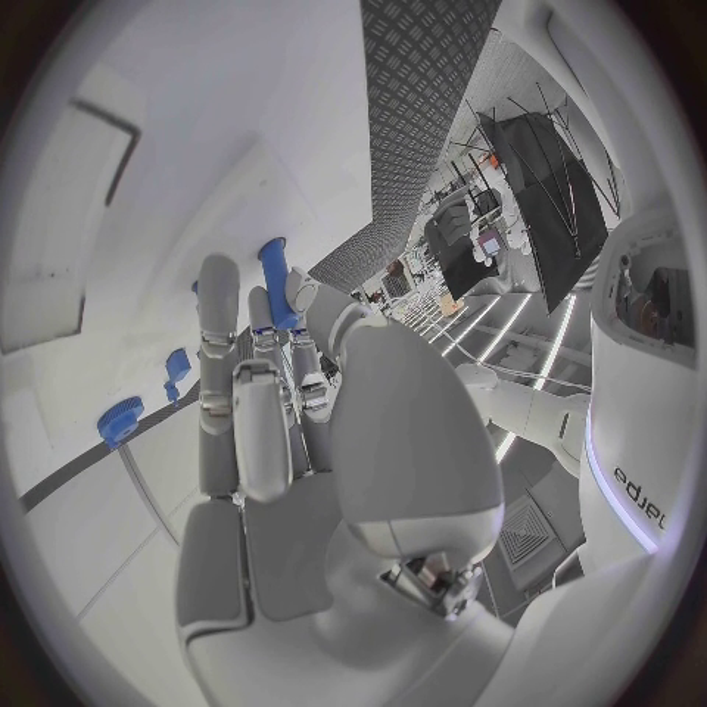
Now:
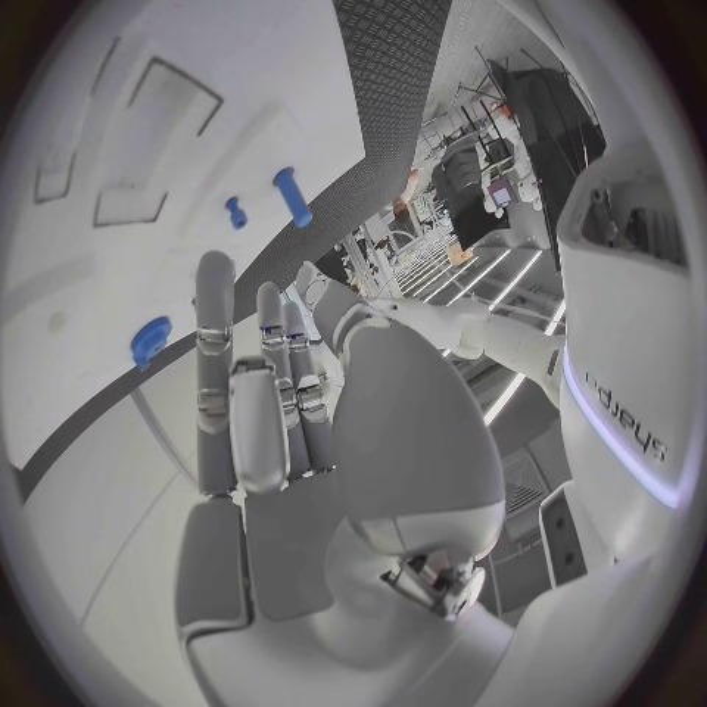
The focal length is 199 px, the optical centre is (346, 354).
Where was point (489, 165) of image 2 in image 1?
[478, 217]
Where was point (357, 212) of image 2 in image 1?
[356, 276]
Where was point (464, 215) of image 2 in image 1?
[455, 267]
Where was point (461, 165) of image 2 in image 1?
[452, 219]
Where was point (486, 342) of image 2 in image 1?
[494, 411]
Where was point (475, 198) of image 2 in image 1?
[464, 249]
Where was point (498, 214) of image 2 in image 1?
[487, 263]
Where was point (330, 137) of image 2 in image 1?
[335, 198]
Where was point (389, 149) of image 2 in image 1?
[397, 211]
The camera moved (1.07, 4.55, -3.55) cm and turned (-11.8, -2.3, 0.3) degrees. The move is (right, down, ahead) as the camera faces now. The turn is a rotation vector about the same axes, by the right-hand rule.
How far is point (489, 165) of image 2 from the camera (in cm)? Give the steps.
Match in image 1: (478, 217)
Lens distortion: too large to triangulate
Depth by eye ≈ 126.9 cm
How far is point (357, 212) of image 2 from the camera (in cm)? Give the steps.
Match in image 1: (356, 276)
Lens distortion: too large to triangulate
Depth by eye ≈ 41.5 cm
